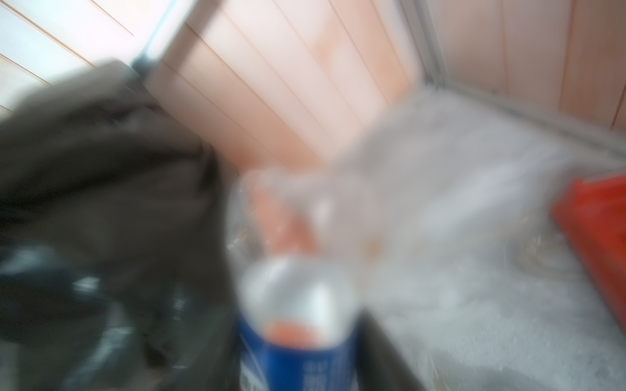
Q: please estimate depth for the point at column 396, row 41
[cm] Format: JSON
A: {"answer_cm": 41.7}
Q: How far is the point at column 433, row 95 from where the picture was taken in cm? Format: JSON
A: {"answer_cm": 40.1}
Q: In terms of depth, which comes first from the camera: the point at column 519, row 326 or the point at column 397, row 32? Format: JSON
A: {"answer": "point at column 519, row 326"}
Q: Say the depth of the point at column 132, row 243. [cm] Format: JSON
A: {"answer_cm": 13.6}
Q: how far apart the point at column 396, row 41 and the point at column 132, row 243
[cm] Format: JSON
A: {"answer_cm": 50.5}
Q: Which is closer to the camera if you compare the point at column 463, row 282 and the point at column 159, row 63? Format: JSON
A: {"answer": "point at column 463, row 282"}
